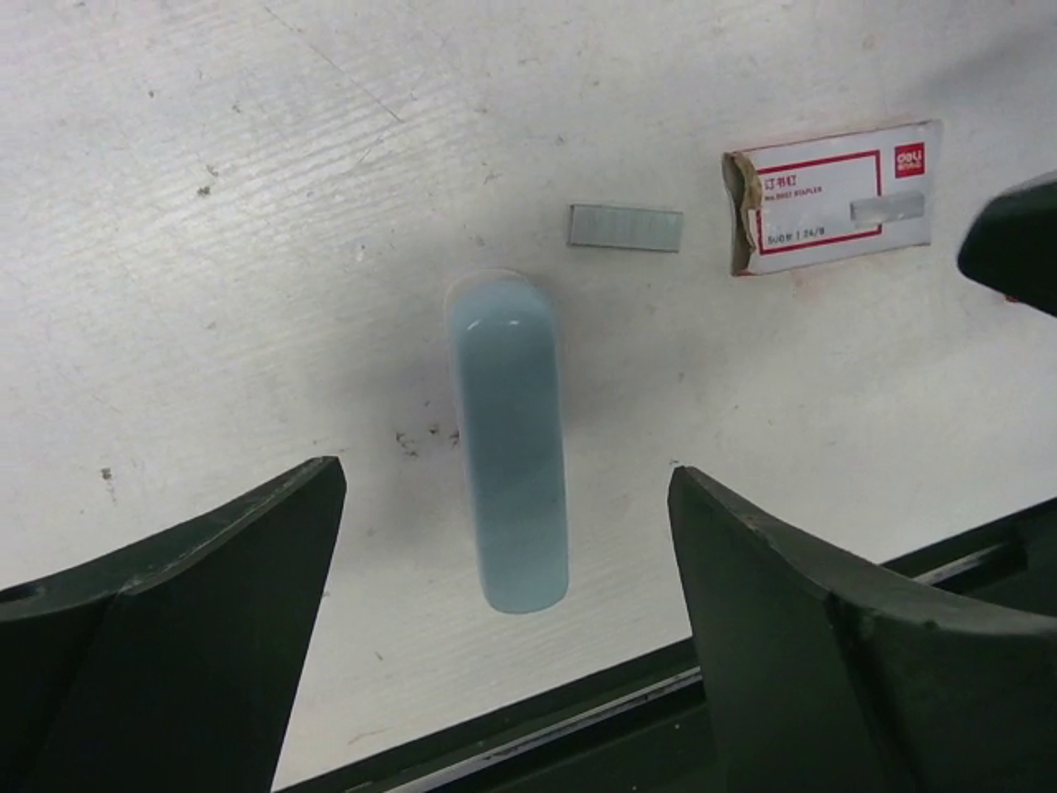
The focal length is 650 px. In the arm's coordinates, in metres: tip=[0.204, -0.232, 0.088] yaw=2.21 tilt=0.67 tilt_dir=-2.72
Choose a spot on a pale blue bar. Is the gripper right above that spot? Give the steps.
Pale blue bar: pixel (501, 318)
Where the gripper would land: (491, 443)
Offset right in the picture ≈ 0.002 m
Offset up in the picture ≈ 0.033 m
Picture right, in the arm's axes = (cos(yaw), sin(yaw)) = (cos(2.21), sin(2.21)) = (-0.597, 0.803)
Picture up, in the arm's axes = (-sin(yaw), cos(yaw)) = (-0.803, -0.597)
Move = offset right × picture right + offset up × picture up = 0.002 × (-0.597, 0.803) + 0.033 × (-0.803, -0.597) = (-0.028, -0.018) m
New position = tip + move = (0.204, -0.232) + (-0.028, -0.018) = (0.176, -0.250) m
Distance to move = √((-0.028)² + (-0.018)²) = 0.033 m
Lined up (within 0.02 m)? 0.033 ≥ 0.02, so no
